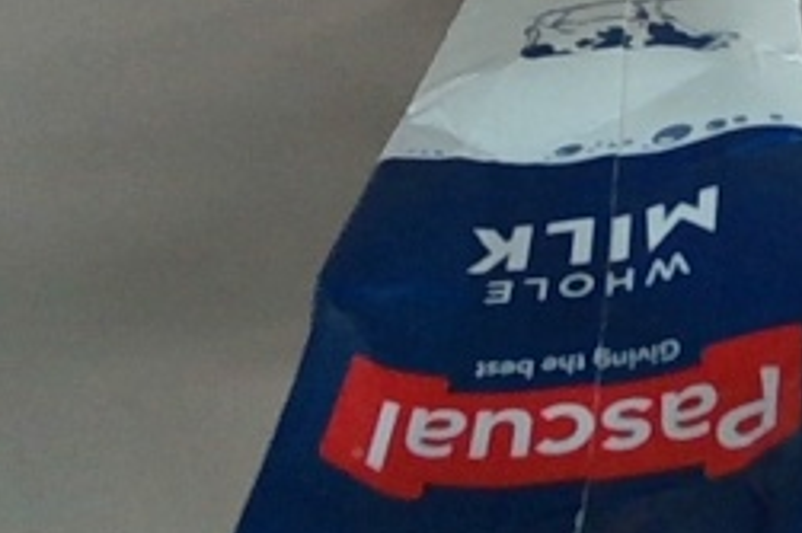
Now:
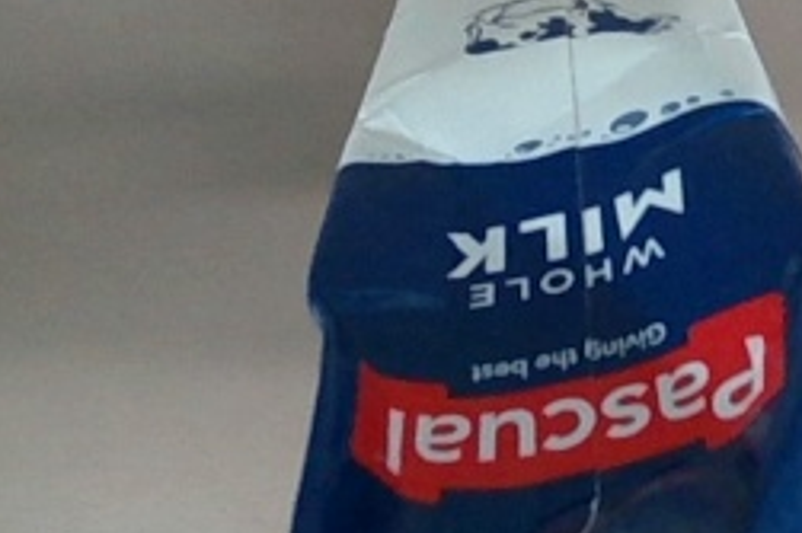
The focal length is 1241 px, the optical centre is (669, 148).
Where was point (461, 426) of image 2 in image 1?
moved
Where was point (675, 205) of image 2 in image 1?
moved
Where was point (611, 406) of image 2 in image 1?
moved
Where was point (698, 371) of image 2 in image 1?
moved
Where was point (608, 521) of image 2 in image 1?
moved
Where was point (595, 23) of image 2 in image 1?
moved
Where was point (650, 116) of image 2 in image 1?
moved
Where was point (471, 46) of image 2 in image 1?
moved
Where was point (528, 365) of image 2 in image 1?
moved
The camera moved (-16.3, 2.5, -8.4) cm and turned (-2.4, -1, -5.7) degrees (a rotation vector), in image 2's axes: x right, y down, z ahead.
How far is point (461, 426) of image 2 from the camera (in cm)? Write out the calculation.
In image 1: it moved, so can't triangulate
Estimated depth ~ 14.3 cm
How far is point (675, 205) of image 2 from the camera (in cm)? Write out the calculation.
In image 1: it moved, so can't triangulate
Estimated depth ~ 17.3 cm
